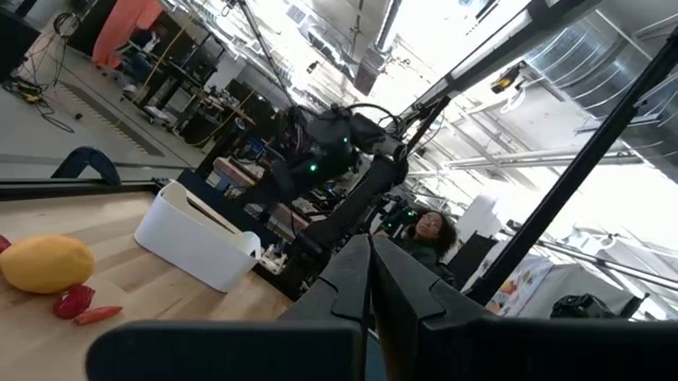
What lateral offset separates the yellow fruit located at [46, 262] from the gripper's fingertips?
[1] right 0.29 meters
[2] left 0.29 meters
[2] left 0.29 meters
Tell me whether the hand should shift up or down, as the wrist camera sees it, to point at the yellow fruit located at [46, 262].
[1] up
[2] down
[2] down
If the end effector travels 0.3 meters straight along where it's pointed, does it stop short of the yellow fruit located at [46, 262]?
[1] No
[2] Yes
[1] No
